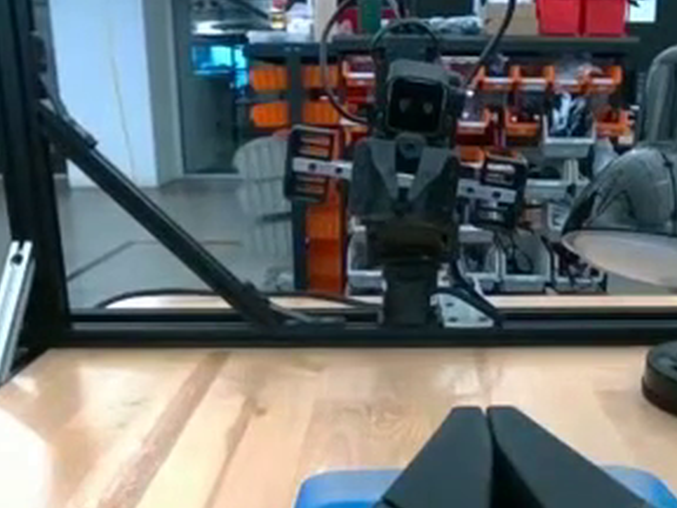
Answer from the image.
What's the distance from my viewpoint to the spot at (x=292, y=255)?
=> From the viewpoint of this photo, the spot at (x=292, y=255) is 251.1 cm away.
Guess how far the spot at (x=125, y=142) is from the lens.
=> From the viewpoint of this photo, the spot at (x=125, y=142) is 506.7 cm away.
Give me the depth of the spot at (x=614, y=24).
=> The range from the camera to the spot at (x=614, y=24) is 206.5 cm.
Depth ordering question: the spot at (x=464, y=422) in front of the spot at (x=262, y=483) relative to the camera?
=> yep
Distance of the spot at (x=262, y=483) relative to the spot at (x=339, y=450)?
=> Measured point to point, the spot at (x=339, y=450) and the spot at (x=262, y=483) are 6.4 cm apart.
